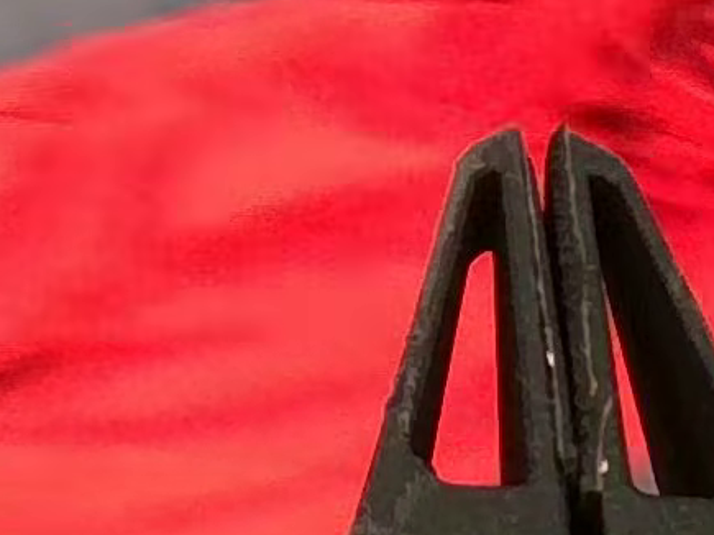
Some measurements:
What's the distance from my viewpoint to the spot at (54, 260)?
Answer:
32.3 cm
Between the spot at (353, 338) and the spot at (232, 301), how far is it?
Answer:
3.8 cm
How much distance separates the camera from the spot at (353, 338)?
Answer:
31.3 cm
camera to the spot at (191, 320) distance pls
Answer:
32.1 cm
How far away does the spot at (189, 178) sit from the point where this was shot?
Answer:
31.8 cm
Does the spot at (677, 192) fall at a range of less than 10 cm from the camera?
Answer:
no
